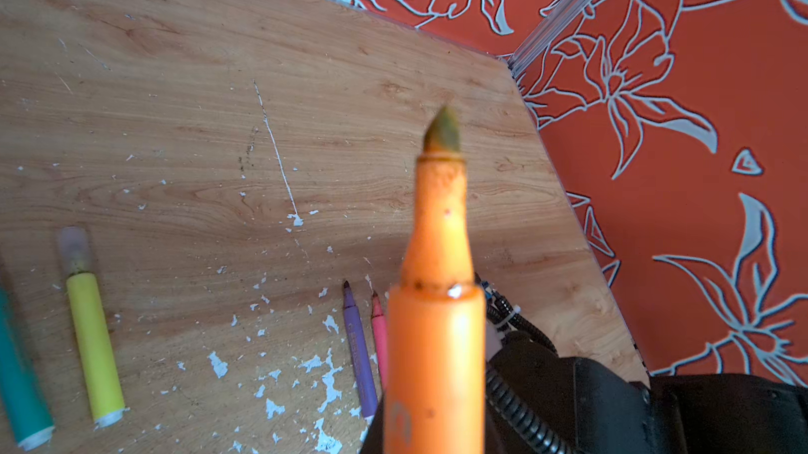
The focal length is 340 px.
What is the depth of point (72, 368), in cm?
22.9
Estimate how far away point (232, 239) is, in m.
0.317
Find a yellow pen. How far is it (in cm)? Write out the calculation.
Pixel: (106, 399)
Edges: (68, 227), (111, 424)
Apparent size = √((111 − 68)² + (424 − 227)²) = 202 px
True size ≈ 13.7 cm
Depth = focal length × true size ÷ apparent size = 340 × 13.7 ÷ 202 = 23.1 cm
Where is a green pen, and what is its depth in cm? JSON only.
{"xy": [29, 417], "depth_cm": 20.3}
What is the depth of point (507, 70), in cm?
78.4
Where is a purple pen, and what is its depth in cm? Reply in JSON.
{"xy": [352, 322], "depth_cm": 33.3}
